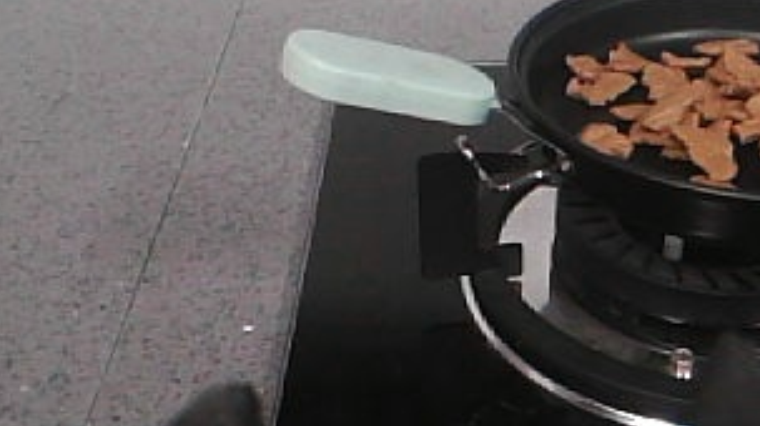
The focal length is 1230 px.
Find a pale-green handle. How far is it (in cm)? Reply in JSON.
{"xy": [354, 71], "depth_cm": 34.0}
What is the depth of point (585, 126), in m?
0.42
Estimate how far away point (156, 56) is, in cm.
59.9
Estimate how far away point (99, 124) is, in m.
0.54
